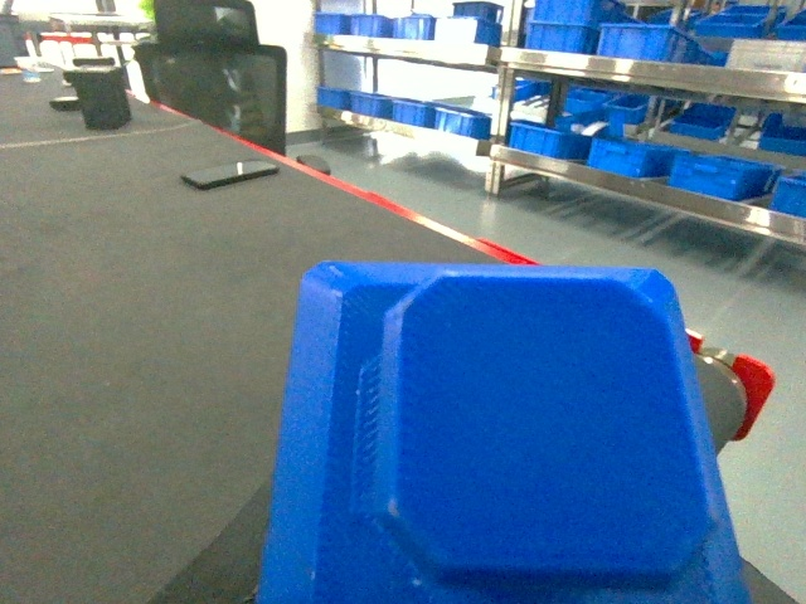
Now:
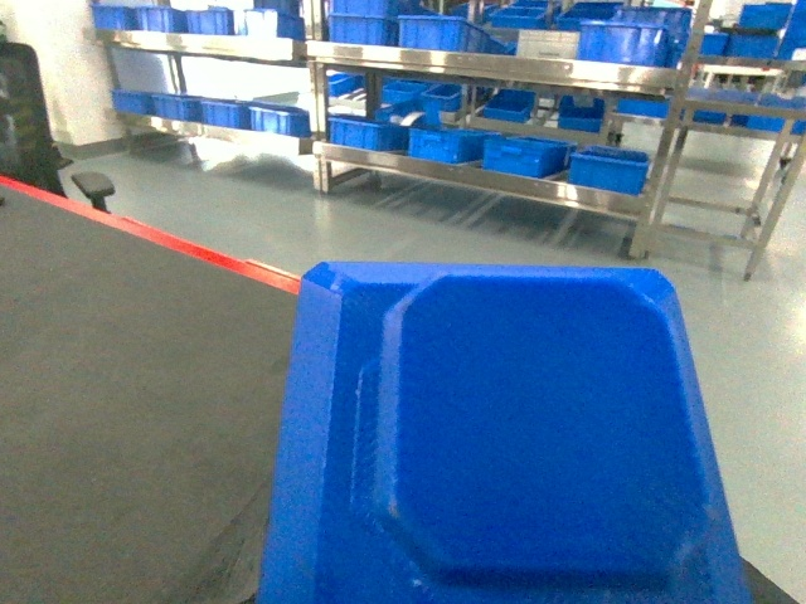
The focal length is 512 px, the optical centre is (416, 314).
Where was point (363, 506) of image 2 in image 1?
on the gripper
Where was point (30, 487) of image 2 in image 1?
hidden
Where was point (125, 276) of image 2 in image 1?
[381, 241]
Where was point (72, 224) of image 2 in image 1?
[330, 195]
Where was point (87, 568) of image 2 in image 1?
hidden
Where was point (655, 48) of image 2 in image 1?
out of view
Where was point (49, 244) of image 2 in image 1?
[317, 209]
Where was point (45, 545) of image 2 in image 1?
hidden
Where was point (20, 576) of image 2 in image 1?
hidden
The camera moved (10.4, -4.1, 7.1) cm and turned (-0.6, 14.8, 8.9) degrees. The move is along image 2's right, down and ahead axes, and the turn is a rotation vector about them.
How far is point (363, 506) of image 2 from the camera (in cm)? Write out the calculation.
In image 1: it moves with the camera, so can't triangulate
Depth ≈ 6.4 cm
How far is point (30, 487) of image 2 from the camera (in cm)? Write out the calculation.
In image 1: hidden, so can't triangulate
Depth ≈ 33.7 cm
